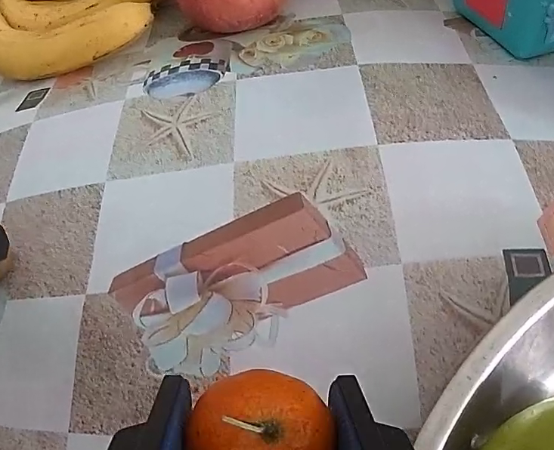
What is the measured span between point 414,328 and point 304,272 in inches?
1.86

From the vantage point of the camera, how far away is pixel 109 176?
0.224 m

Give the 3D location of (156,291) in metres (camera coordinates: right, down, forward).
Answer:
(-0.049, 0.027, 0.184)

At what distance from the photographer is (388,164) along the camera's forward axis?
200 millimetres

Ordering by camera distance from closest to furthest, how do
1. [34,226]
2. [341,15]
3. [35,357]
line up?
[35,357] < [34,226] < [341,15]

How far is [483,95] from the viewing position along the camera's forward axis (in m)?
0.218

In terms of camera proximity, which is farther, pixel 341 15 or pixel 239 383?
pixel 341 15

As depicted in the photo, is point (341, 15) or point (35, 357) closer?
point (35, 357)

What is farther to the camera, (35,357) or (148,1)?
(148,1)

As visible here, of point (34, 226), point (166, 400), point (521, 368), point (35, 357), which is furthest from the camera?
point (34, 226)

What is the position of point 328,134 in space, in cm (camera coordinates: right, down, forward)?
(2.4, -4.3, 21.5)

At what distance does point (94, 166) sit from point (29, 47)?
0.423 feet

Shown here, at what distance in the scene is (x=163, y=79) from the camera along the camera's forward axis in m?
0.260

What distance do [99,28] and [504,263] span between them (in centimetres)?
26.9

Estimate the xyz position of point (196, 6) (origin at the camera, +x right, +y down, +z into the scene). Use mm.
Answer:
(-47, -133, 256)

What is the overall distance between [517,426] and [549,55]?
22.8 centimetres

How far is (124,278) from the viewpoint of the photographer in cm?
18.9

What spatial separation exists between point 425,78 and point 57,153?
206 millimetres

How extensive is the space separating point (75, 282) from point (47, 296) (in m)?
0.016

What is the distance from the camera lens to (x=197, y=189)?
0.210m

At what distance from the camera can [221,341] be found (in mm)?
168

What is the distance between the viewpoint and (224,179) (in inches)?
8.27

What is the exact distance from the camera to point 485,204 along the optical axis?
182 mm
